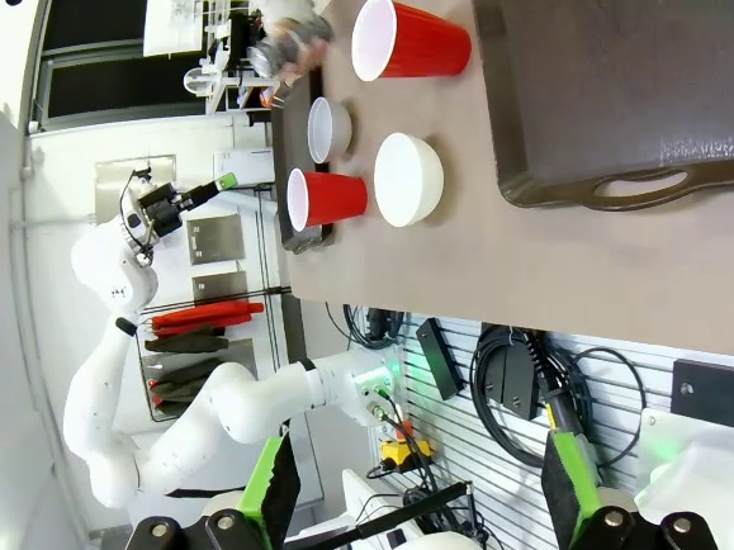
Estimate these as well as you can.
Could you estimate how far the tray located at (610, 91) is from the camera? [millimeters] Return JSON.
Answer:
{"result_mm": 316}
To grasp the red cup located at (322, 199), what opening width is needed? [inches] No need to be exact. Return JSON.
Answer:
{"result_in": 3}
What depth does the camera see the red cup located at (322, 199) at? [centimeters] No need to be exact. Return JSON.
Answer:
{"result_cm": 67}
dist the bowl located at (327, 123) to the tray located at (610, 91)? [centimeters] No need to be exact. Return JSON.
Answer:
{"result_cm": 50}
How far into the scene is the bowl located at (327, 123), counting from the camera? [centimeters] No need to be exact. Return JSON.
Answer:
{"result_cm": 69}
